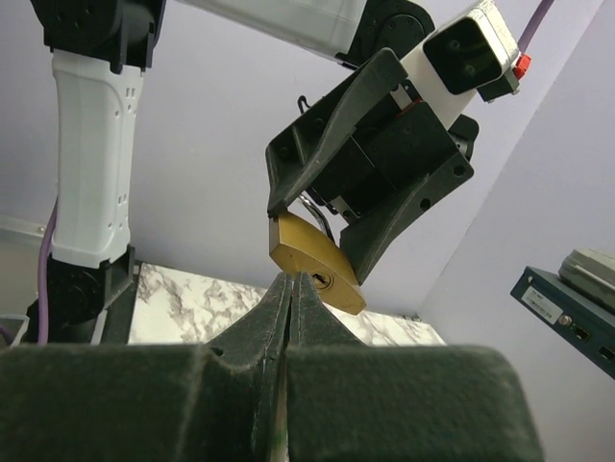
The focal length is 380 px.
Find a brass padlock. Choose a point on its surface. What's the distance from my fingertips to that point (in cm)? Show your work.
Where the fingertips would meet: pixel (294, 283), depth: about 14.9 cm
Brass padlock: pixel (300, 249), depth: about 17.4 cm
Forward = object depth - fingertip depth = 17.4 - 14.9 = 2.5 cm
Right of the fingertips: about 0.2 cm
Down from the fingertips: about -1.2 cm
Distance = sqrt(forward^2 + right^2 + down^2) = sqrt(2.5^2 + 0.2^2 + (-1.2)^2) = 2.8 cm
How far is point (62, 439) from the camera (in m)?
0.029
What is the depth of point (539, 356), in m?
0.728
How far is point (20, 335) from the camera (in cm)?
43.6
